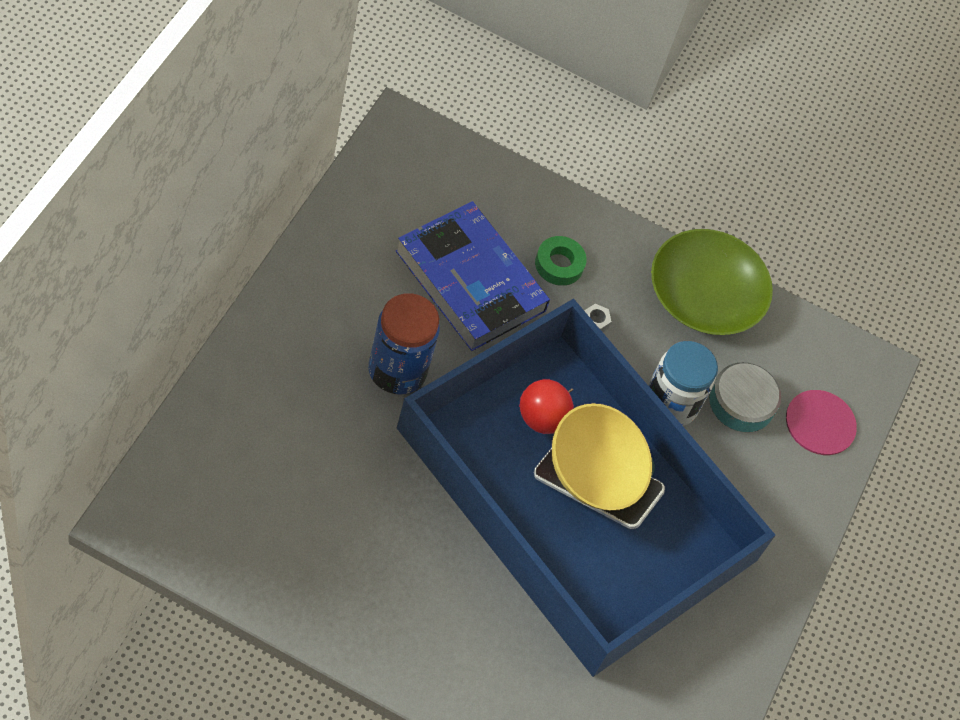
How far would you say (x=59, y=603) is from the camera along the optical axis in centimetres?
246.2

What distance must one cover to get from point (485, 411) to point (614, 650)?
1.168 feet

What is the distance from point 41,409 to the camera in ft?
6.529

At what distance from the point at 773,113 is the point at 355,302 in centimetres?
165.0

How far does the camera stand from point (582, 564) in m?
2.171

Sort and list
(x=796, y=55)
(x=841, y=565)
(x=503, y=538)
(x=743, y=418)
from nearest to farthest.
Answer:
(x=503, y=538) < (x=743, y=418) < (x=841, y=565) < (x=796, y=55)

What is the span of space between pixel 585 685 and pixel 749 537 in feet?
0.881

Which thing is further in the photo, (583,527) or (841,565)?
(841,565)

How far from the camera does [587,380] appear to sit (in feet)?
7.538

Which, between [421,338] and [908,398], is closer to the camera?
[421,338]

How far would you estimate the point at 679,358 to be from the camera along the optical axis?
2.218 m

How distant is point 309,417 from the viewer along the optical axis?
87.09 inches

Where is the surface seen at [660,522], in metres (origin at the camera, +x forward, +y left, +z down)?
(2.215, -0.216, 0.195)

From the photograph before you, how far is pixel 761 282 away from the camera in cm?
239.0

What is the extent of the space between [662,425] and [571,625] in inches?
11.25

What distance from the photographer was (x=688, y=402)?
7.310 feet

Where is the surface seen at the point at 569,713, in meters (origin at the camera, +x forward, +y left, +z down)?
(2.079, -0.101, 0.397)
